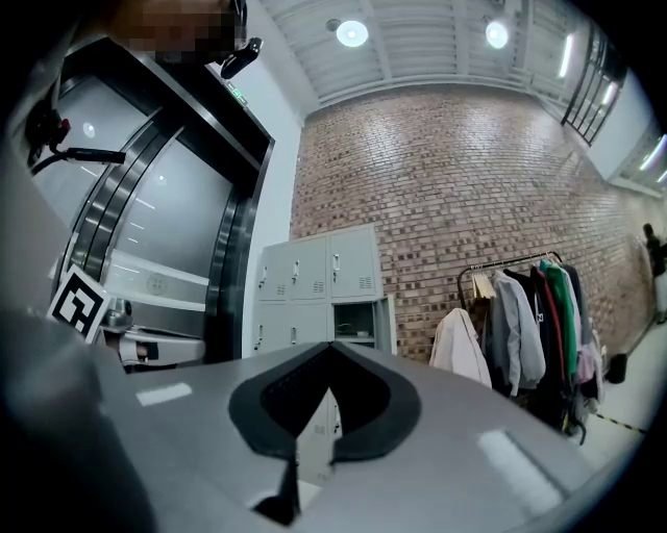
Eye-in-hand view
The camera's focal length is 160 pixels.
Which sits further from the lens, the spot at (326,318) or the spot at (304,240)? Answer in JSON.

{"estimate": "spot at (304,240)"}

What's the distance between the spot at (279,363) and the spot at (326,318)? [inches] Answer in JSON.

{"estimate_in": 34.7}

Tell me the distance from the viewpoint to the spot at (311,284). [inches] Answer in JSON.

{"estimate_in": 38.9}

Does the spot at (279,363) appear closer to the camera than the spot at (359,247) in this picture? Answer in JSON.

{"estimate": true}

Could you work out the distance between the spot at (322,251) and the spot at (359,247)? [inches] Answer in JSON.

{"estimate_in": 9.5}

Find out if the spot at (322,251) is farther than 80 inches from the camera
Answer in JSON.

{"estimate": false}

